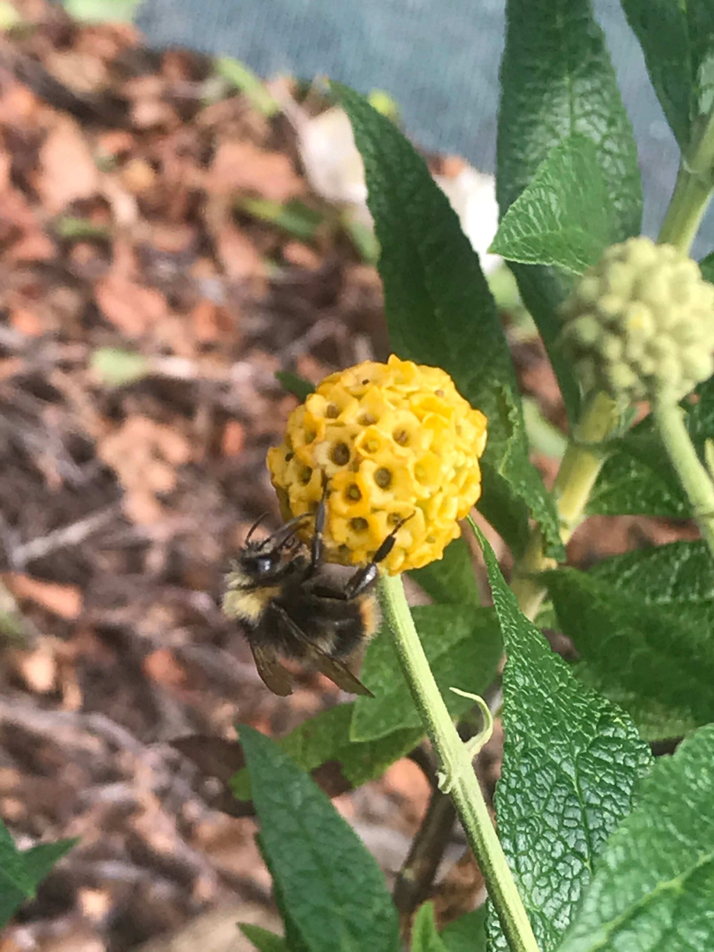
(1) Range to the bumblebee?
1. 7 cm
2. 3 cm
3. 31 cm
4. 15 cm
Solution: 4
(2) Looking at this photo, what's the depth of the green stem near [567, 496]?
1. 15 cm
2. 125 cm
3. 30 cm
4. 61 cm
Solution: 1
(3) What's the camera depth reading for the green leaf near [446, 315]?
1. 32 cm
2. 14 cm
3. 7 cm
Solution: 2
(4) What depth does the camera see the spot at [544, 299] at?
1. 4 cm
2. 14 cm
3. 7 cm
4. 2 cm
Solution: 2
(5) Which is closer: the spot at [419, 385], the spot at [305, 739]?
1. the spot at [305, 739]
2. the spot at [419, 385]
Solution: 2
